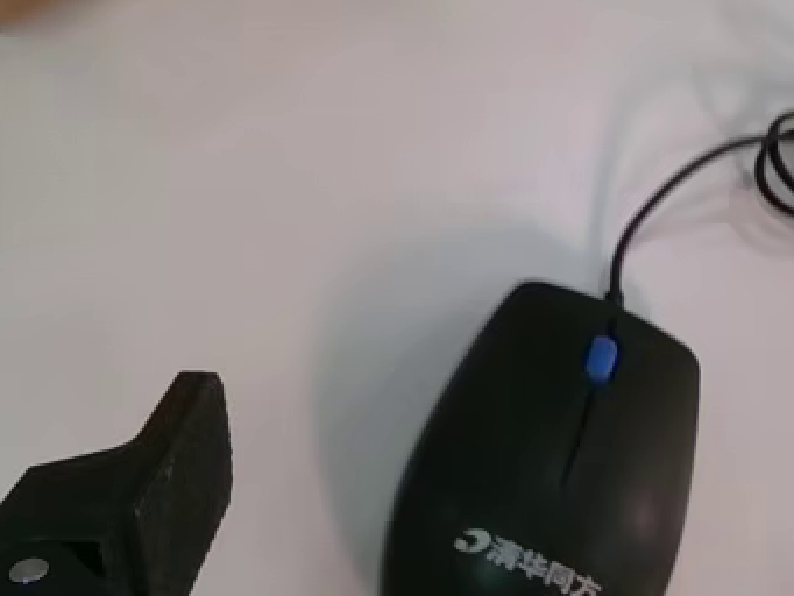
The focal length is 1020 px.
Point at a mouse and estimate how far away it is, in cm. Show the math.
Pixel: (546, 487)
Edges: (400, 479), (676, 556)
Size in the image = √((676 - 400)² + (556 - 479)²) = 287 px
Physical size ≈ 5.8 cm
Distance from the camera = focal length × physical size / size in the image = 1020 × 5.8 / 287 = 20.6 cm
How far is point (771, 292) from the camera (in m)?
0.275
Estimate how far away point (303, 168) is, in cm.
25.8
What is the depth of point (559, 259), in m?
0.263
